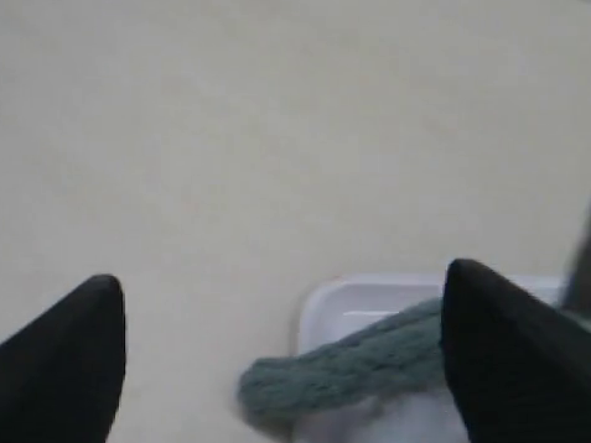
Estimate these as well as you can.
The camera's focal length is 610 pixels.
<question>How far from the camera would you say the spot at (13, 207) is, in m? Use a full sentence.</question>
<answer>The depth of the spot at (13, 207) is 0.349m.</answer>
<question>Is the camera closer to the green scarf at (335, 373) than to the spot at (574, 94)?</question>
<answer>Yes.</answer>
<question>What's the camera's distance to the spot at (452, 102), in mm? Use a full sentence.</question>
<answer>In camera coordinates, the spot at (452, 102) has a depth of 413mm.</answer>
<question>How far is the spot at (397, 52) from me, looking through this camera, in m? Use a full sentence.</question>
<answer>The estimated depth of the spot at (397, 52) from the camera is 0.434m.</answer>
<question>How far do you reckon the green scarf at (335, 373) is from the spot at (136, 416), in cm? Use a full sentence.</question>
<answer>The 3D distance between the green scarf at (335, 373) and the spot at (136, 416) comes to 10.4cm.</answer>
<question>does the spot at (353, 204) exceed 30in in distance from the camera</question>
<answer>No.</answer>
